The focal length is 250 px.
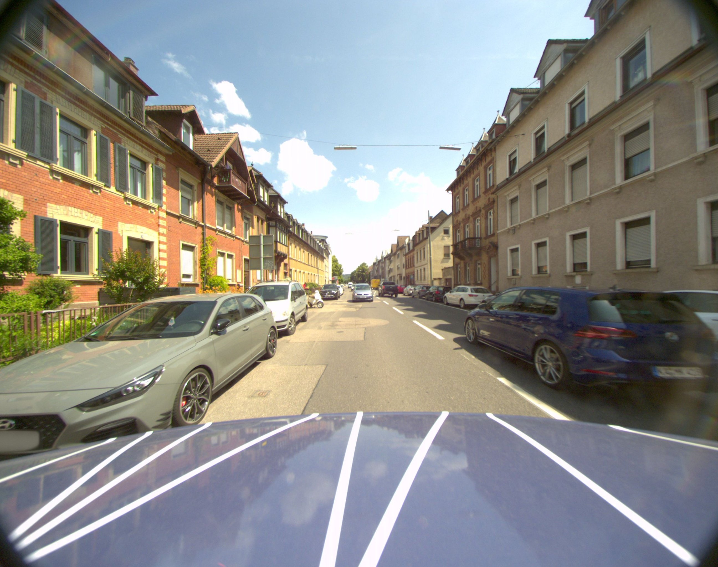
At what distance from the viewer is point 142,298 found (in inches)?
331

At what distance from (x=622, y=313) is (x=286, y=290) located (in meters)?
7.82

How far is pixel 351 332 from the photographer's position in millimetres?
8664

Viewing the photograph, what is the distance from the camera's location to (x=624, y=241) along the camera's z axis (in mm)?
9660

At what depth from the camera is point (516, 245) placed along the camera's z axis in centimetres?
1622

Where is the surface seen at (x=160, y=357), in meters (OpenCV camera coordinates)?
(-2.24, 0.80, 2.82)

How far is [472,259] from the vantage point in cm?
2259

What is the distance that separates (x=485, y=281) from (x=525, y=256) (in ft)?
17.5

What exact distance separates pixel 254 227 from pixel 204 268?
7.92m

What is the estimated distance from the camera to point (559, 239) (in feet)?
41.5

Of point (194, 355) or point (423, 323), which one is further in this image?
point (423, 323)

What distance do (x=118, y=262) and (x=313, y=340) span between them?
6.30 metres

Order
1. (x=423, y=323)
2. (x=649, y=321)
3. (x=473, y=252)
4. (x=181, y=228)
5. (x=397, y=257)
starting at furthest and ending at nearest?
(x=397, y=257) > (x=473, y=252) > (x=181, y=228) > (x=423, y=323) > (x=649, y=321)

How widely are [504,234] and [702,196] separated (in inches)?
403

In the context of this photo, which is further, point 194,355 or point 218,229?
point 218,229

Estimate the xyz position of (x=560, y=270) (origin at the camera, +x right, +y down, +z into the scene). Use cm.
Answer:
(1009, -78, 1272)

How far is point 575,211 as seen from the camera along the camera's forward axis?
1175 centimetres

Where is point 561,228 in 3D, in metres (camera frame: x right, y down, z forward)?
(10.00, -2.88, 12.52)

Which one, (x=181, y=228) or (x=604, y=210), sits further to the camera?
(x=181, y=228)

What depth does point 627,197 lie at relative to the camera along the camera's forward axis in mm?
9447

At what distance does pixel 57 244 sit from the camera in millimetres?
7521

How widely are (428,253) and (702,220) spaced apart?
30.3 metres

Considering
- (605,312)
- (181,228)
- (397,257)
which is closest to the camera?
(605,312)
